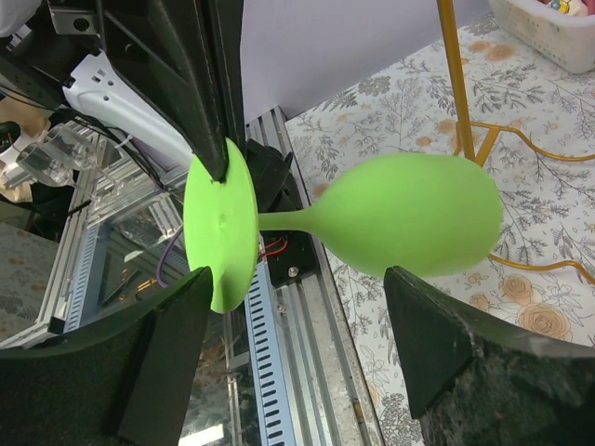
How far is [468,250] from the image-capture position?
203 mm

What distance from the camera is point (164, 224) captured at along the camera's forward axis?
702mm

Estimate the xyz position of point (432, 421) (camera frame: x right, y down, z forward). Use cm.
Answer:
(3.6, 5.3, 9.8)

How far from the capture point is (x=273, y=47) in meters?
0.66

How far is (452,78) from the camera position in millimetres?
301

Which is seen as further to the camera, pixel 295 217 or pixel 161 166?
pixel 161 166

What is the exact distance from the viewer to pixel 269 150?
0.45 meters

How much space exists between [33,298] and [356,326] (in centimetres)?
219.4

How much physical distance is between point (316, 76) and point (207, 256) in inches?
25.20

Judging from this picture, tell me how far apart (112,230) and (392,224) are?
2.434ft

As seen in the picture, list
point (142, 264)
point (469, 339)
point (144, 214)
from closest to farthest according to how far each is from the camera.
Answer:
point (469, 339) → point (142, 264) → point (144, 214)

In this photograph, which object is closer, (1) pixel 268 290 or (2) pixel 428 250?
(2) pixel 428 250

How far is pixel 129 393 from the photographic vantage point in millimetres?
78

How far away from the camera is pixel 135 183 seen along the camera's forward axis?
83.1 cm

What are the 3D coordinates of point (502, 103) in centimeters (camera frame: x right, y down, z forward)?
(28.2, -17.3, 50.4)

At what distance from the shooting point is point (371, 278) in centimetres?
44.7

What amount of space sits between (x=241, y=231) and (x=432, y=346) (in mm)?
74

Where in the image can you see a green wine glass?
(409, 214)
